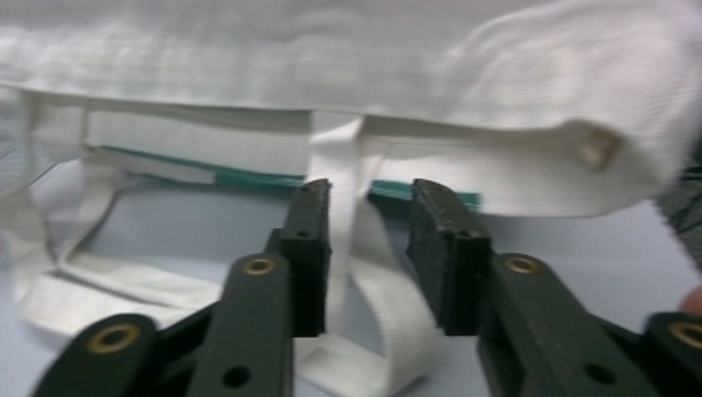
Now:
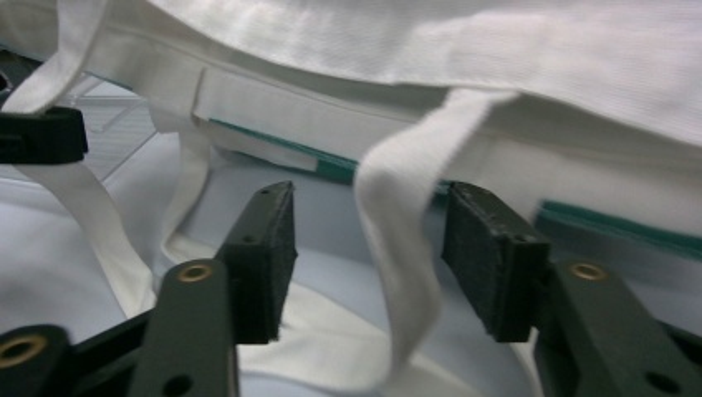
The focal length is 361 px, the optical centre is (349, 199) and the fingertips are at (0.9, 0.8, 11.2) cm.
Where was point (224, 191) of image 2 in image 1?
[130, 209]
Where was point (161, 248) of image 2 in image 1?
[60, 264]
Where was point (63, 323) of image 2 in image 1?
out of view
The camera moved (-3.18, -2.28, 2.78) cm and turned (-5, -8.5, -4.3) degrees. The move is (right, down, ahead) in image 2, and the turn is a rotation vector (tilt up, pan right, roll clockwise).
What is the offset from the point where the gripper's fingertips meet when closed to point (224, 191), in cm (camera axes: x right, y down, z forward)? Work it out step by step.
Same point in image 1: (130, 209)
Lens distortion: small
Without the rotation = (130, 209) rotated by (5, 8.5, 4.3) degrees = (198, 164)
Disparity in y = 164 - 191 = -27 px
Pixels from centre = 164 - 199 = -35 px
Depth = (focal length * move down - pixels from centre * move ahead) / disparity = (361 * (-2.28) - (-35) * 2.78) / (-27) = (-823.08 - (-97.3)) / (-27) = -725.78 / (-27) = 26.9 cm
Right of the camera = (x - centre x) * depth / focal length = (224 - 349) * 26.9 / 361 = -9.3 cm
Down from the camera = (y - centre y) * depth / focal length = (191 - 199) * 26.9 / 361 = -0.6 cm
From the fingertips = (right, down, depth) - fingertips = (-9.3, -0.6, 26.9) - (0.9, 0.8, 11.2) = (-10.2, -1.4, 15.7) cm
Between the fingers? no
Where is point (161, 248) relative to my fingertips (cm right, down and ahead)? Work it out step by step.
Same point in image 1: (60, 264)
Lens distortion: small
Without the rotation = (60, 264) rotated by (5, 8.5, 4.3) degrees = (139, 210)
Disparity in y = 210 - 248 = -38 px
Pixels from centre = 210 - 199 = 11 px
Depth = (focal length * move down - pixels from centre * move ahead) / disparity = (361 * (-2.28) - 11 * 2.78) / (-38) = (-823.08 - 30.58) / (-38) = -853.66 / (-38) = 22.5 cm
Right of the camera = (x - centre x) * depth / focal length = (161 - 349) * 22.5 / 361 = -11.7 cm
Down from the camera = (y - centre y) * depth / focal length = (248 - 199) * 22.5 / 361 = 3.1 cm
From the fingertips = (right, down, depth) - fingertips = (-11.7, 3.1, 22.5) - (0.9, 0.8, 11.2) = (-12.6, 2.3, 11.3) cm
Between the fingers? no
